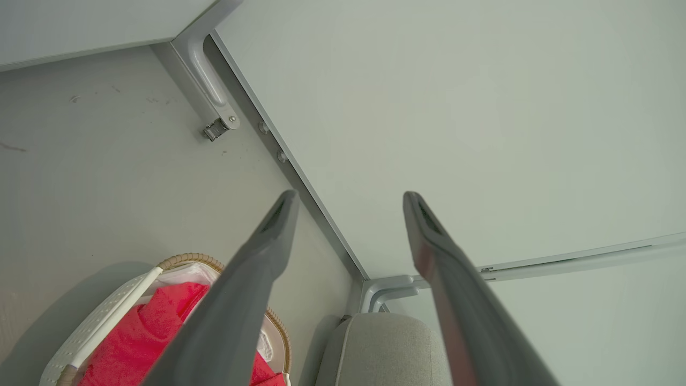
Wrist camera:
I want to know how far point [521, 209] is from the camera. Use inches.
26.7 inches
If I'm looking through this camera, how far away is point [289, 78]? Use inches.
24.5 inches
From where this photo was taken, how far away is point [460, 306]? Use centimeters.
6.4 centimeters
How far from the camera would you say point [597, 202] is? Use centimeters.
61.2 centimeters
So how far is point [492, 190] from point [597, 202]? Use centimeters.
24.1 centimeters
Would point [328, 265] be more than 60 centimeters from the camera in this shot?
yes
